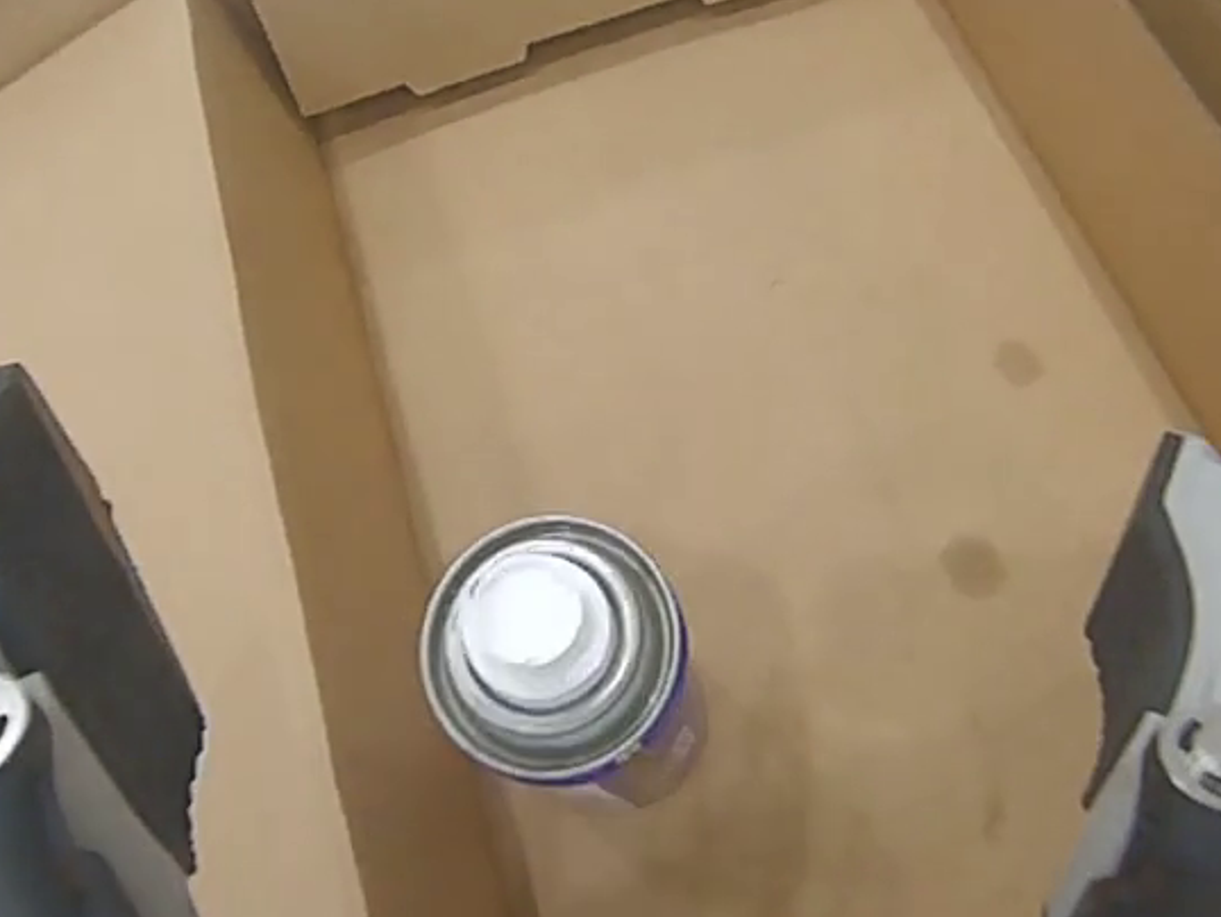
<question>Hey, which is nearer the camera, the upright spray can located at [557, 672] or the cardboard box located at [575, 51]? Tell me briefly.</question>
<answer>The upright spray can is closest.</answer>
<question>The upright spray can located at [557, 672]: how wide? Tell me briefly.</question>
<answer>My estimate is 43 mm.</answer>
<question>From the cardboard box located at [575, 51], how far is the upright spray can located at [557, 672]? Tell me briefly.</question>
<answer>Somewhere around 236 mm.</answer>
